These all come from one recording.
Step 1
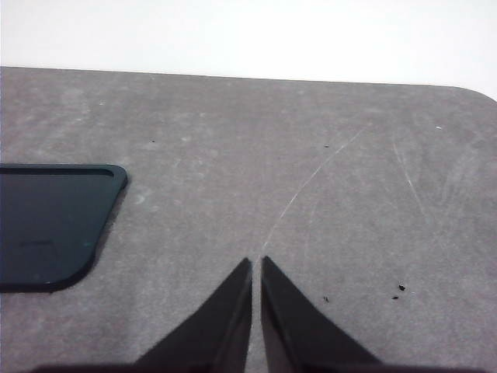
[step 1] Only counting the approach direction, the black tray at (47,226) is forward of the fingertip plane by 16.2 cm.
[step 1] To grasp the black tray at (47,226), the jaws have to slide left.
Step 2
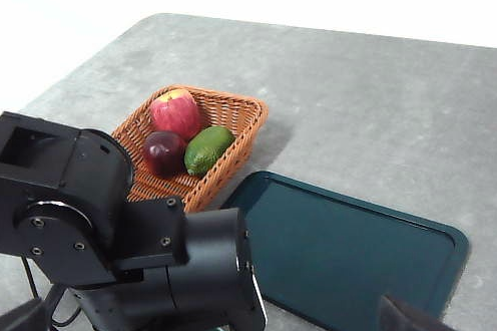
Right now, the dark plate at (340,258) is 38.7 cm from the gripper tips.
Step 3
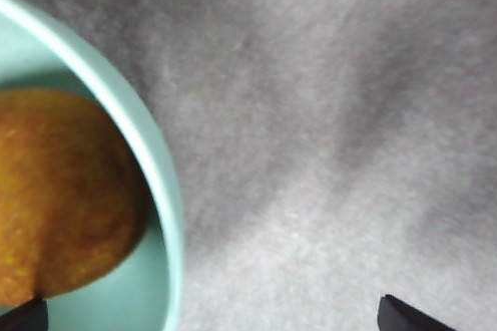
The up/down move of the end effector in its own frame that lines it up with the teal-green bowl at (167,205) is 4.1 cm up.
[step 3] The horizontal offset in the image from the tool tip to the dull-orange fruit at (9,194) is 4.7 cm left.
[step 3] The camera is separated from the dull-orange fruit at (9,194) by 10.3 cm.
